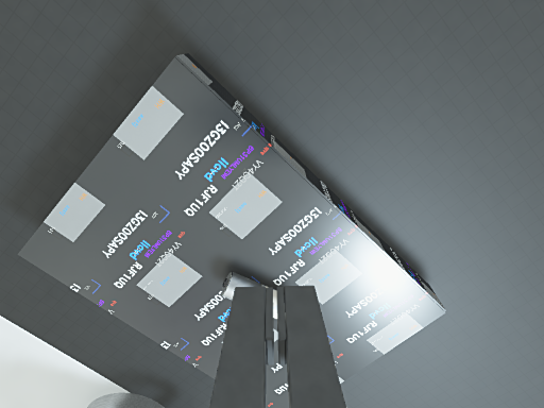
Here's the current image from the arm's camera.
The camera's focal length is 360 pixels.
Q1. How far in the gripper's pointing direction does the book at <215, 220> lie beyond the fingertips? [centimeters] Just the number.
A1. 8.0

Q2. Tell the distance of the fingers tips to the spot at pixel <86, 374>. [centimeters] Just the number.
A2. 23.8

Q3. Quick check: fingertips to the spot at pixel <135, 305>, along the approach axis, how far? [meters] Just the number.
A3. 0.080

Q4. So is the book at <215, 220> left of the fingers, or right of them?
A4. left

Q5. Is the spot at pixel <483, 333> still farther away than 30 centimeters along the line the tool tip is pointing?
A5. No.

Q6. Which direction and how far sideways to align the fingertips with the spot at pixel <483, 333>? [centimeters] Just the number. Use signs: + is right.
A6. 15.3

